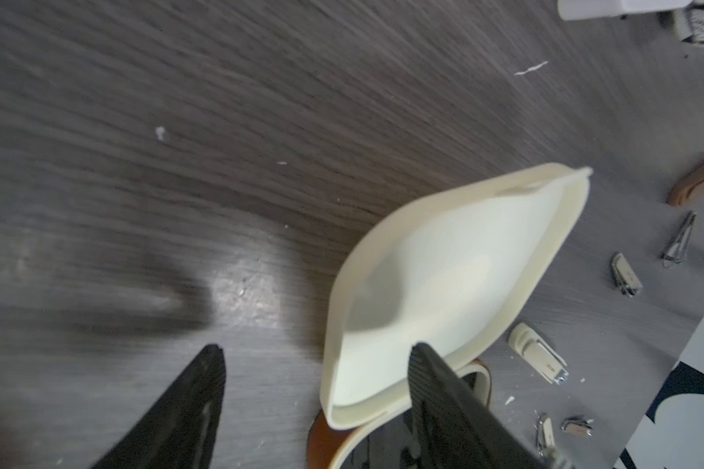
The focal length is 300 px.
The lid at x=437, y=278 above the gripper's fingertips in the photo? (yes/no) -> Yes.
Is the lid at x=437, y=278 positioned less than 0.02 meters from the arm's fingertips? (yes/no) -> No.
